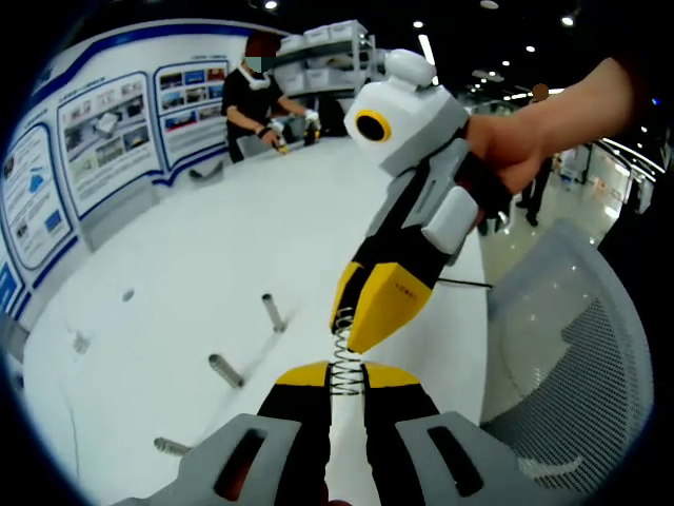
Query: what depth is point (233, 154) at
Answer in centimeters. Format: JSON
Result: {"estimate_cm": 121.7}
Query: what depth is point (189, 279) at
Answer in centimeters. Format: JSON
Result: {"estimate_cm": 33.3}
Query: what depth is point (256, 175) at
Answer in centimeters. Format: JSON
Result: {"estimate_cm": 82.4}
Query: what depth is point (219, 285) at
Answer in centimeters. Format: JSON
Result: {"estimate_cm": 32.2}
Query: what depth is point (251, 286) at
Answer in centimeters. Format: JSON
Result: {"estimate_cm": 31.8}
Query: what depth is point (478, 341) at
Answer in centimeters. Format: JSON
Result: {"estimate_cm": 21.8}
